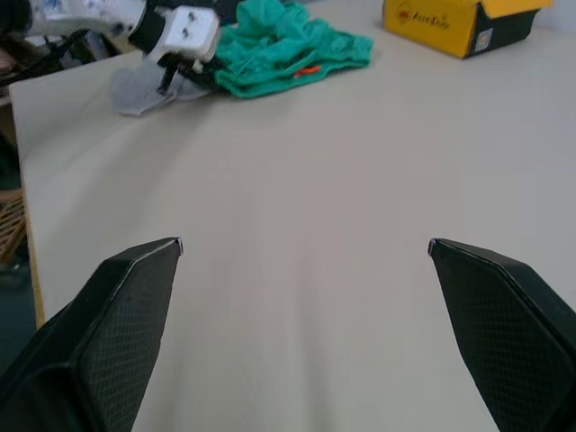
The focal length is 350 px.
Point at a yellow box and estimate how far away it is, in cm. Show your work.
Pixel: (459, 22)
Opposite edges: (384, 29), (530, 29)
Size in the image = 530 - 384 = 146 px
Real size ≈ 21.8 cm
Distance from the camera = focal length · real size / size in the image = 350 · 21.8 / 146 = 52.3 cm
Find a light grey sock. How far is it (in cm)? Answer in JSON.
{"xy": [139, 90], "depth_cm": 49.8}
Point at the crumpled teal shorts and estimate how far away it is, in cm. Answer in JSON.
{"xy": [292, 46], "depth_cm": 46.8}
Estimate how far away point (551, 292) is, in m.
0.065
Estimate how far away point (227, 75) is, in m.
0.446
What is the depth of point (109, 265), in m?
0.073
